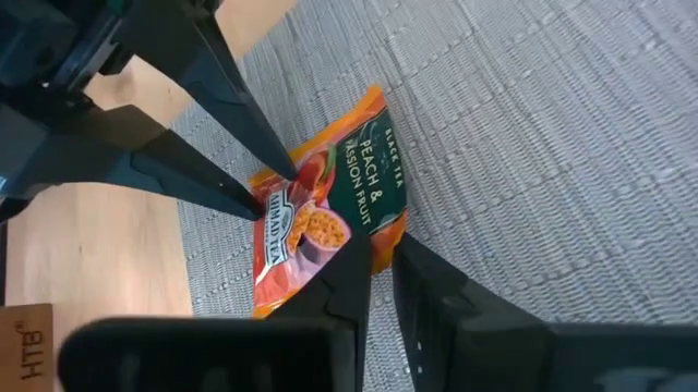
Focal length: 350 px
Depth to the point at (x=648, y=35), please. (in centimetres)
about 9cm
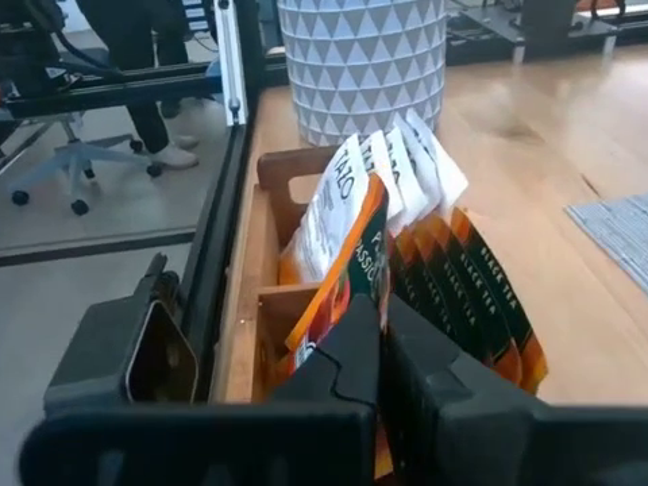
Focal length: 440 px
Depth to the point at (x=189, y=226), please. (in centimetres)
about 188cm
